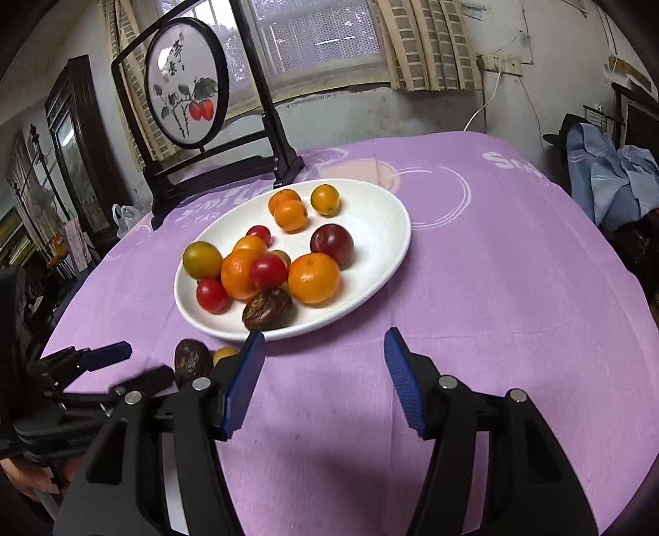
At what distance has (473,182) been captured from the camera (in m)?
0.282

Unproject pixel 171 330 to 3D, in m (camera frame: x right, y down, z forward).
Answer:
(-0.165, 0.065, 0.228)

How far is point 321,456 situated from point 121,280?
432mm

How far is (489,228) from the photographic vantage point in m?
0.218

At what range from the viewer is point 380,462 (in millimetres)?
112

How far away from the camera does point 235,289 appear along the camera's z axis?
0.212 meters

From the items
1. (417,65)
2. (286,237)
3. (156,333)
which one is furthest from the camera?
(417,65)

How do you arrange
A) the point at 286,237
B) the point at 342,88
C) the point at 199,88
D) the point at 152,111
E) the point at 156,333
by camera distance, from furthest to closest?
the point at 342,88 → the point at 152,111 → the point at 199,88 → the point at 286,237 → the point at 156,333

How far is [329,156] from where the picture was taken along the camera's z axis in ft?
1.556

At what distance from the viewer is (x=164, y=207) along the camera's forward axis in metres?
0.519

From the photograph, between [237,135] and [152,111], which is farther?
[237,135]

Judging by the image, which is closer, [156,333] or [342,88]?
[156,333]

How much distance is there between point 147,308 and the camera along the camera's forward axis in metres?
0.267

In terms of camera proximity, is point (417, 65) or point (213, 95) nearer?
point (213, 95)

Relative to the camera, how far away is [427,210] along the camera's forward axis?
10.51 inches

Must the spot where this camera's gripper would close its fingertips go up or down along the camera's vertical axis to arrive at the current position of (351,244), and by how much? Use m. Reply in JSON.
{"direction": "up", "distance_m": 0.059}

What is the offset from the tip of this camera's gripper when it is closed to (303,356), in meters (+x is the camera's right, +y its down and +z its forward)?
(-0.018, 0.029, 0.053)

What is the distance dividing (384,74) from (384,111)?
0.162 m

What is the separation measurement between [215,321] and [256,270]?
0.066 m

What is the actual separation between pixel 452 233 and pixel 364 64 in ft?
3.010

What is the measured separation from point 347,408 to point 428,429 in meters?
0.093

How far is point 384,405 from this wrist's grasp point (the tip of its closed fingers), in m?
0.060

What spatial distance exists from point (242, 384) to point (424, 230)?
0.736 ft

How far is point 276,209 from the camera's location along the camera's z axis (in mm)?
294

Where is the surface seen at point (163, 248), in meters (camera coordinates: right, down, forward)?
(-0.285, -0.038, 0.377)

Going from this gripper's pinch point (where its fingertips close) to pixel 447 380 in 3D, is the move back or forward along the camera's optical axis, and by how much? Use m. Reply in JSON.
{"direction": "back", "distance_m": 0.055}

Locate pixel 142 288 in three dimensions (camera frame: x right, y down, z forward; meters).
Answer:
(-0.272, 0.028, 0.303)
